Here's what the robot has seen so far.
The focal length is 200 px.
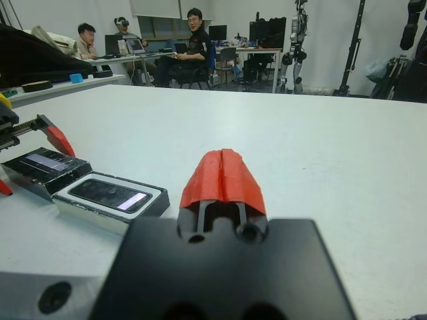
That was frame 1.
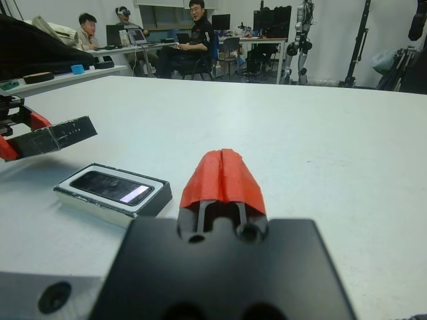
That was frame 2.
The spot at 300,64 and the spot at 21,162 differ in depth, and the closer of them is the spot at 21,162.
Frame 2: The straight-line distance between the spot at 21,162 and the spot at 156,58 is 2.9 m.
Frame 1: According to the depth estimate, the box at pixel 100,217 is 0.2 m from the camera.
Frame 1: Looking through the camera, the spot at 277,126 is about 0.4 m away.
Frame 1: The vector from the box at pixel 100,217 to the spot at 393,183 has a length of 0.3 m.
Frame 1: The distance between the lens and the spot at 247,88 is 3.0 m.
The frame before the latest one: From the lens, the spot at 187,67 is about 2.5 m away.
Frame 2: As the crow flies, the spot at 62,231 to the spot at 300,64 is 2.6 m.
